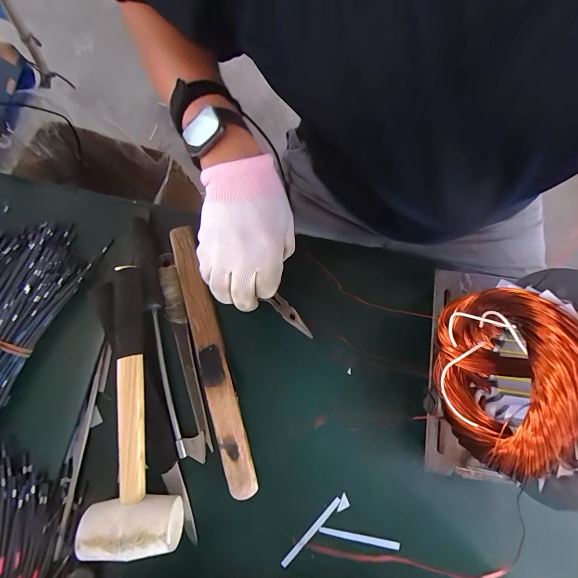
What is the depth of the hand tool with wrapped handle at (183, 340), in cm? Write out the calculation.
Endpoints: (170, 253), (210, 451)
Real span ≈ 21.5 cm
Span in pixels = √((210 - 170)² + (451 - 253)²) = 202 px
Focal length ≈ 300 px
Depth = focal length · real span / span in pixels = 300 · 21.5 / 202 = 31.9 cm
